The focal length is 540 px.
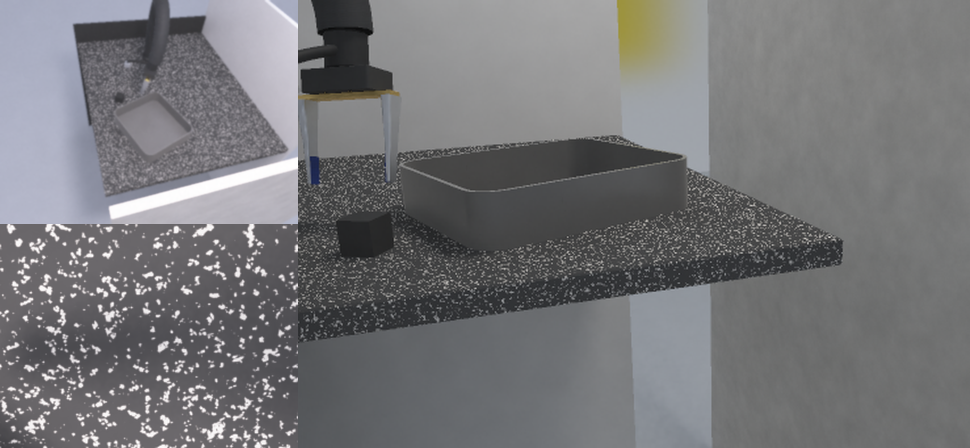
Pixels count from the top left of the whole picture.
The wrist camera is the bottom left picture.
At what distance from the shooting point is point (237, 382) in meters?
0.185

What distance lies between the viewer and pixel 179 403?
0.188 metres

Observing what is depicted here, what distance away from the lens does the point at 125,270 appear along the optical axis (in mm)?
170

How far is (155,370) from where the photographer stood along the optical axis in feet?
0.600
